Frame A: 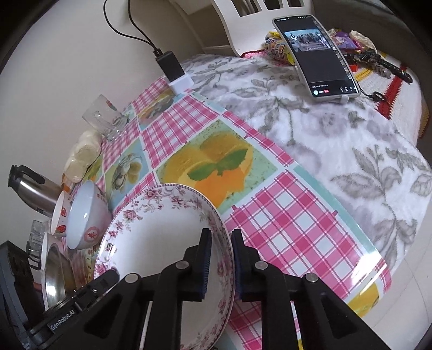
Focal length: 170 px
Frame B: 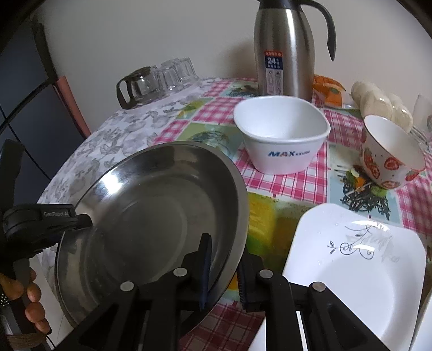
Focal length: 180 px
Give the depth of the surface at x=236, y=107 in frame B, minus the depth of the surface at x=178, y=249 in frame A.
5.7 cm.
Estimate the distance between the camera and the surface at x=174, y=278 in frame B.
About 6.8 cm.
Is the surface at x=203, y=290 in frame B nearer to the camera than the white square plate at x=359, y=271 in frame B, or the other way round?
The surface at x=203, y=290 in frame B.
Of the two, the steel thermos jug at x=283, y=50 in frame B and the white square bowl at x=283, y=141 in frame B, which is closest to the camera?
The white square bowl.
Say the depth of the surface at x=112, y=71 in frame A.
About 36.5 cm.
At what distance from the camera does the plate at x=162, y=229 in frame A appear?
About 16.5 cm.
